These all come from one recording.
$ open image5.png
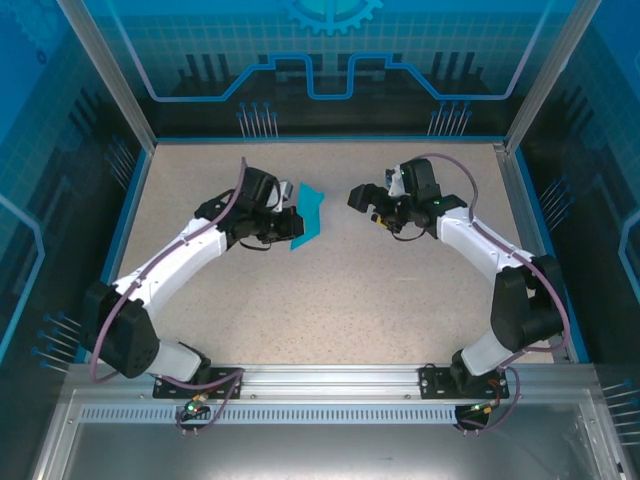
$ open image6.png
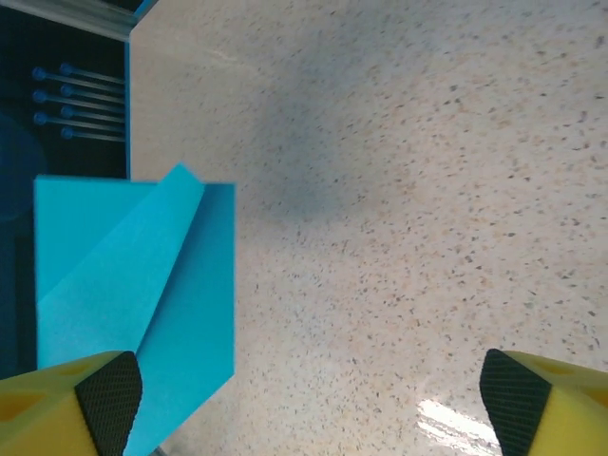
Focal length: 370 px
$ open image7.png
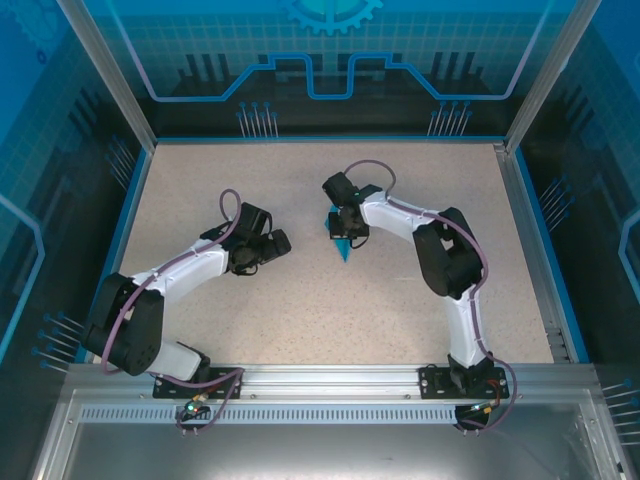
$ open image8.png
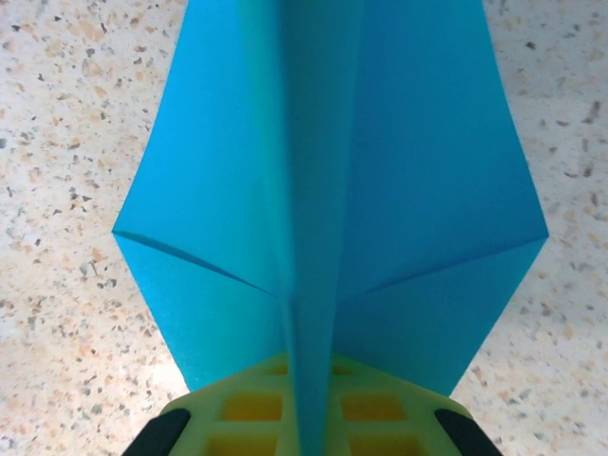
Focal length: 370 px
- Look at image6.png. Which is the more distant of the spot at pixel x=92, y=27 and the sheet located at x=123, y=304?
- The spot at pixel x=92, y=27.
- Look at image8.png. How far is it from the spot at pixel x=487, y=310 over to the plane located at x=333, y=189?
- 1.8 inches.
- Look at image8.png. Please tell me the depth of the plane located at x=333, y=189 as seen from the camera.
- 3.1 inches.
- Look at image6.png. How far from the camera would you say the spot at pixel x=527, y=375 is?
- 3.0 inches.
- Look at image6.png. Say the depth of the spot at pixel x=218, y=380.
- 7.5 inches.
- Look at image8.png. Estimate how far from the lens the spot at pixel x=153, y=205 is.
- 3.4 inches.
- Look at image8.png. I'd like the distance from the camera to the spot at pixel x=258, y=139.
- 3.2 inches.
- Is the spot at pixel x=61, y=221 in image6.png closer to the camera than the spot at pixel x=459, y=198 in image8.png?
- No.
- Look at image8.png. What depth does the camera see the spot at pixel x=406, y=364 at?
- 3.4 inches.
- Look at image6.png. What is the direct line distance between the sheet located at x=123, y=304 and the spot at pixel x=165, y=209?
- 1.9 inches.
